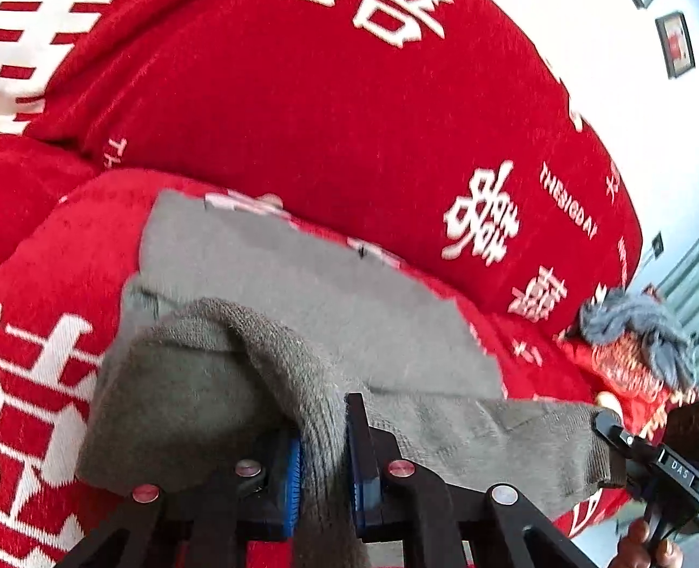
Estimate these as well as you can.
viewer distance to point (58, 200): 26.8 cm
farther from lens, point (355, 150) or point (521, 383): Point (521, 383)
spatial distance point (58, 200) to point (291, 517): 41.3 cm
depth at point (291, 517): 6.3 cm
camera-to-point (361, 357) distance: 28.2 cm
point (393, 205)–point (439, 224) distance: 9.0 cm
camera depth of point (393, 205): 49.6 cm
